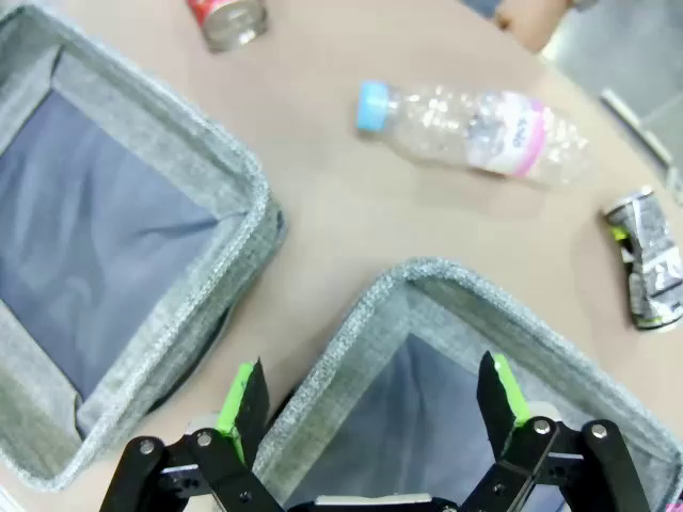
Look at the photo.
For the point at (526,314) versus the point at (576,314), closer to the camera is the point at (526,314).
The point at (31,302) lies at roughly 222 millimeters from the camera.
Ranking the point at (64,384) and the point at (32,454) by depth, the farther comes out as the point at (64,384).
The point at (72,331) sits 222 millimeters from the camera.
The depth of the point at (361,346) is 230 millimeters.
The vector from the point at (72,331) to the point at (361,346) has a length of 196 millimeters.
Between the point at (64,384) and the point at (31,302), the distance is 65 millimeters.
